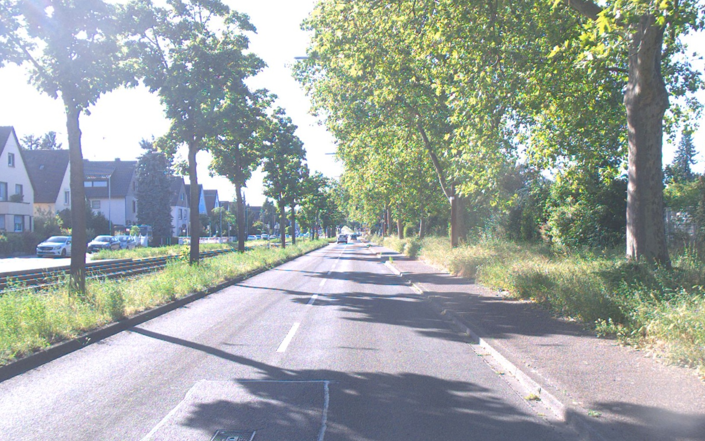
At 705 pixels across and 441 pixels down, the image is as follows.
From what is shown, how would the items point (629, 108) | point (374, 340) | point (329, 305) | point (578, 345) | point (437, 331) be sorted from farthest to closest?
point (329, 305) → point (629, 108) → point (437, 331) → point (374, 340) → point (578, 345)

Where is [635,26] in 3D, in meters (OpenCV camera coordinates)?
(2.23, -1.46, 5.57)

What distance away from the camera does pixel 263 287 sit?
63.8 ft

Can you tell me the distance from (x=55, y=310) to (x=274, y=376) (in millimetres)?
4486

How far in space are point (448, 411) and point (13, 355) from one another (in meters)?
5.10

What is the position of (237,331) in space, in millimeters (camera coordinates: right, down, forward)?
(-1781, 1636, 11018)

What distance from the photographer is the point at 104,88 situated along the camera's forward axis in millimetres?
13120

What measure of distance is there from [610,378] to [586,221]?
2580 cm

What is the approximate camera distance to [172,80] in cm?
2094

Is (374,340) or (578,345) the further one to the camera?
(374,340)

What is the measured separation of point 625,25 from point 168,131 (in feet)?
59.8

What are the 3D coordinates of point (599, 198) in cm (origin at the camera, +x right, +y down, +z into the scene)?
(1089, -91, 3114)

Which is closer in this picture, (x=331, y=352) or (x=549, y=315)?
(x=331, y=352)

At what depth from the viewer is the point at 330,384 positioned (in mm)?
7190

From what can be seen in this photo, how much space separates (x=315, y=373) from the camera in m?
7.83

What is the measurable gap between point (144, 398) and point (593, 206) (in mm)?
27810

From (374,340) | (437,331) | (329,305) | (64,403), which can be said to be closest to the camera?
(64,403)

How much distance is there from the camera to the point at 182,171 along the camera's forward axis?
2357 centimetres

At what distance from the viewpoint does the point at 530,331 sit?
33.5ft

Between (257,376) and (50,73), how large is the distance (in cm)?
757

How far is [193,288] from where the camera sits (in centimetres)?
1737

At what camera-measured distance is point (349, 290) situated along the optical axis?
731 inches

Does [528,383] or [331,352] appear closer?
[528,383]
